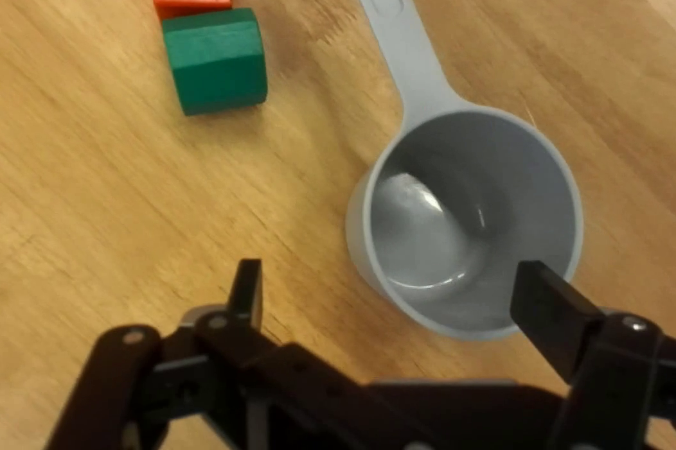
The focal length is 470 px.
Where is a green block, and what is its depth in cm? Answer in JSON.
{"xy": [212, 40], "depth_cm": 18.6}
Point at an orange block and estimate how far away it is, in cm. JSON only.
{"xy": [184, 8], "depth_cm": 19.7}
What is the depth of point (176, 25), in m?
0.188
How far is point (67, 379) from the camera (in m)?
0.207
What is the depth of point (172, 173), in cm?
21.8
